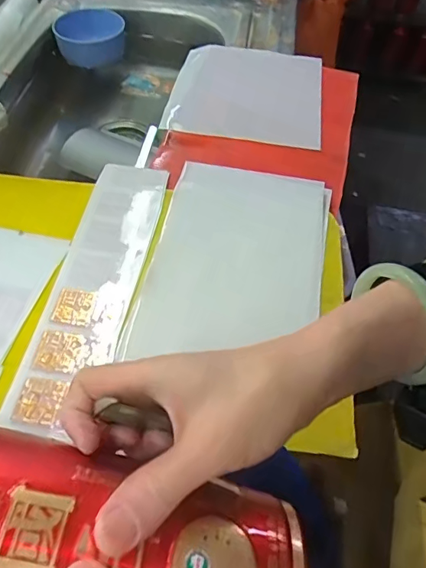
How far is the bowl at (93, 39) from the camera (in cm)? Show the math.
Endpoints: (53, 35), (125, 35)
Real size ≈ 11.9 cm
Size in the image = 125 - 53 = 72 px
Focal length ≈ 460 px
Depth = focal length × real size / size in the image = 460 × 11.9 / 72 = 76.0 cm
